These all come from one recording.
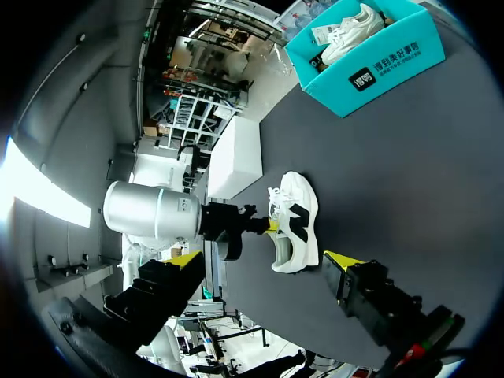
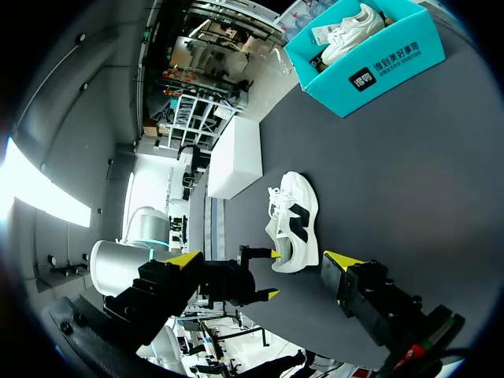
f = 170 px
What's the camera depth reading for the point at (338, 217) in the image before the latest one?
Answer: 0.381 m
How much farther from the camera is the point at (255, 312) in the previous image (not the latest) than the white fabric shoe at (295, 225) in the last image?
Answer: 0.217 m
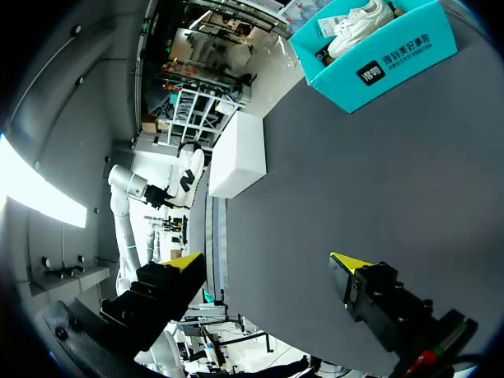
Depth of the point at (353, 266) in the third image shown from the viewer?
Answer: 0.075 m
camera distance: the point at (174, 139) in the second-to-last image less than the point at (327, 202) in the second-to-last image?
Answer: no
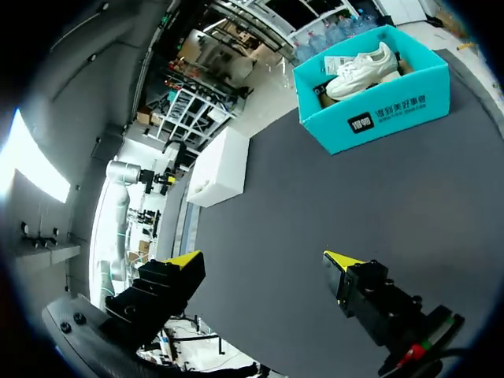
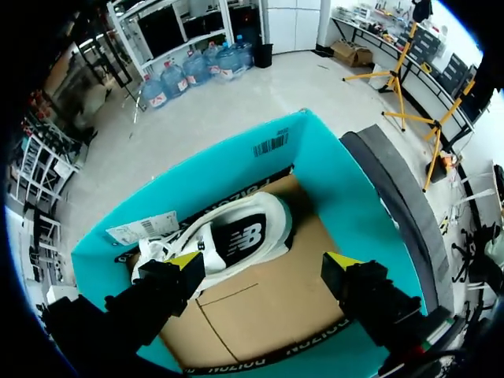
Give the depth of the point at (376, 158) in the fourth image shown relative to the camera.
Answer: 0.337 m
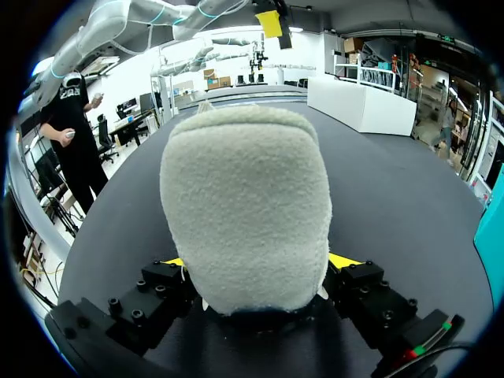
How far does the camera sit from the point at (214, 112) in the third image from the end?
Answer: 3.182 m
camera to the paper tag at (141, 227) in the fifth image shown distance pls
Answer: 0.179 m
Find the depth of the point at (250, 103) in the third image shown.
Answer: 3.172 m
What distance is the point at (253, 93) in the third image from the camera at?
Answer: 3.134 m
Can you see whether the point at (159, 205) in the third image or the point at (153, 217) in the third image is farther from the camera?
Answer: the point at (153, 217) in the third image
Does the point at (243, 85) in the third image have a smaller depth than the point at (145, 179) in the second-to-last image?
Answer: no
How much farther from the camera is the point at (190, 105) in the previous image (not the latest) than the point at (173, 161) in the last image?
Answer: 1.442 m
